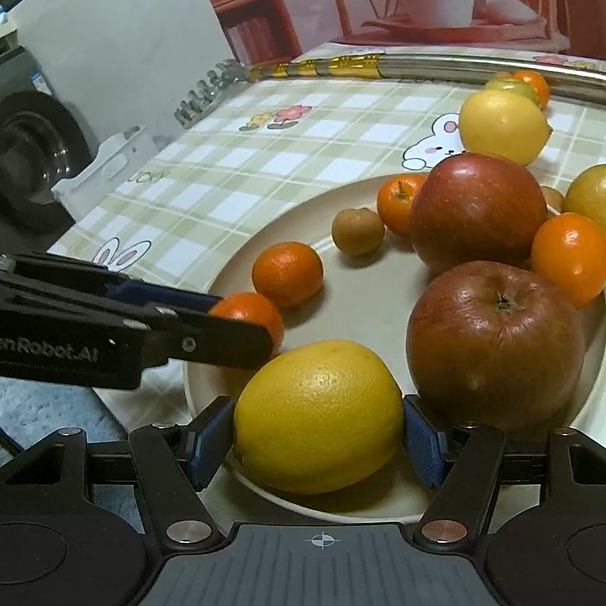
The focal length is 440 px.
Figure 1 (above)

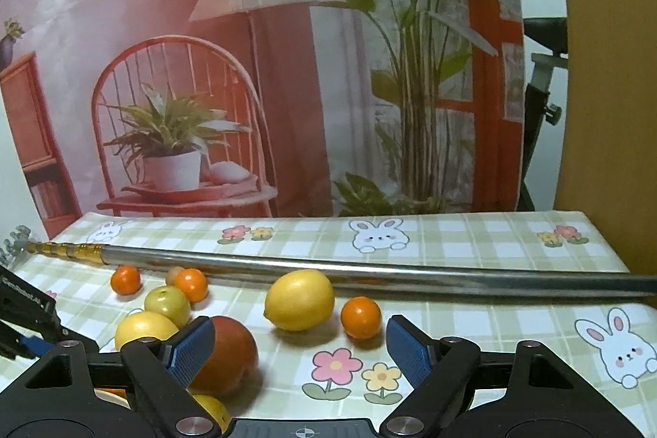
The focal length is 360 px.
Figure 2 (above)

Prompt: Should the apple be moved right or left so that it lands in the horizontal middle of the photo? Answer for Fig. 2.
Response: right

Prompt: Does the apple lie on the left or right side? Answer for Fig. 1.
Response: right

